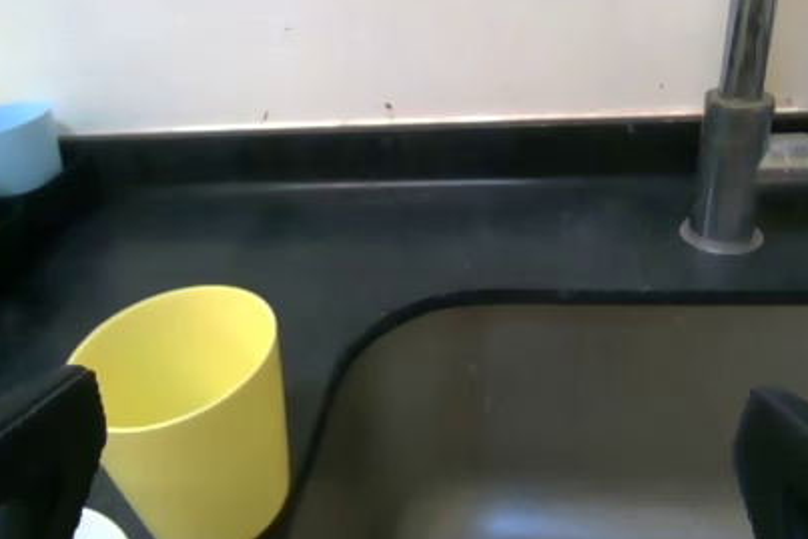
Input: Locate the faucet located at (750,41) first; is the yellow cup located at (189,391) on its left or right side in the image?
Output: Left
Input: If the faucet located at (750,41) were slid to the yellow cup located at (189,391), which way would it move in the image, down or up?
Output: Down
